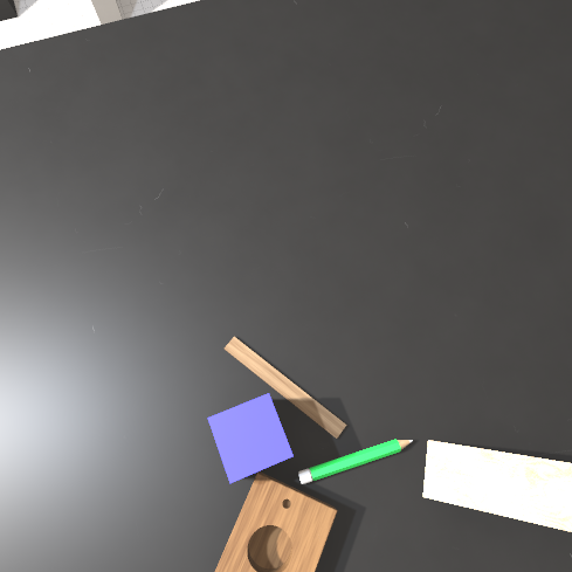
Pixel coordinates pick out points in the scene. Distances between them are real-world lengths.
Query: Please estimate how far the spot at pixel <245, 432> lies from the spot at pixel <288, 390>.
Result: 6.5 cm
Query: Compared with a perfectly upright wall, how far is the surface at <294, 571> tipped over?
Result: 89 deg
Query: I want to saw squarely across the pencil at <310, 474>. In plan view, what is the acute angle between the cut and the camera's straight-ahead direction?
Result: 17 deg
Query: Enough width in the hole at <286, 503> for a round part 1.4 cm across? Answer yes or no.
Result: No
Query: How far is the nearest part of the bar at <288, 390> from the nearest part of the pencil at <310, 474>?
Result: 1.5 cm
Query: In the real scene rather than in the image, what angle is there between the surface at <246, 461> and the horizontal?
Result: 0 deg
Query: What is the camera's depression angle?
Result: 70 deg
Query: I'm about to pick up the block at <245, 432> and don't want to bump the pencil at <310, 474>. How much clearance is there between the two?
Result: 1.4 cm
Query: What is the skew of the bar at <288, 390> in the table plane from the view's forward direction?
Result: 55 deg
